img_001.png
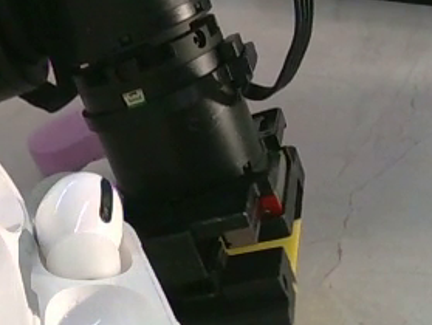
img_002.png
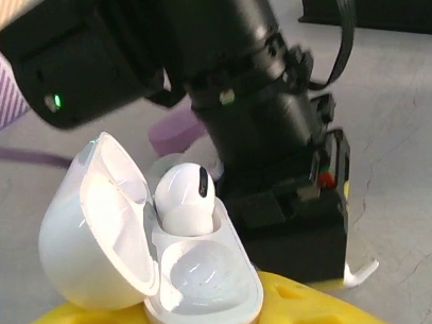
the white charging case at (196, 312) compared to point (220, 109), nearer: the white charging case at (196, 312)
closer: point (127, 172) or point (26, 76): point (127, 172)
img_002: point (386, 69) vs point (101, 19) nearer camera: point (101, 19)
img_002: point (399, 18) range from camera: 49.5 cm
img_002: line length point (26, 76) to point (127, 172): 12.8 cm
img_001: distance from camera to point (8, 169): 42.4 cm
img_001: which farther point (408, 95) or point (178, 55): point (408, 95)
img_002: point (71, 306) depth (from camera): 7.1 cm
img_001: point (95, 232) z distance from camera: 9.2 cm
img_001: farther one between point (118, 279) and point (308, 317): point (308, 317)
